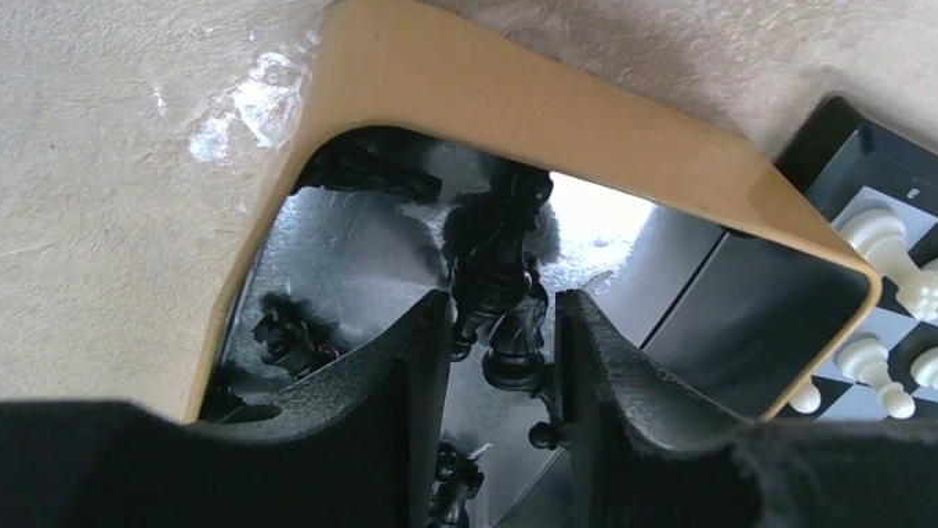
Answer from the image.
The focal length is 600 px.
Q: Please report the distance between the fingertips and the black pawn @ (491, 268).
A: Approx. 1.1 cm
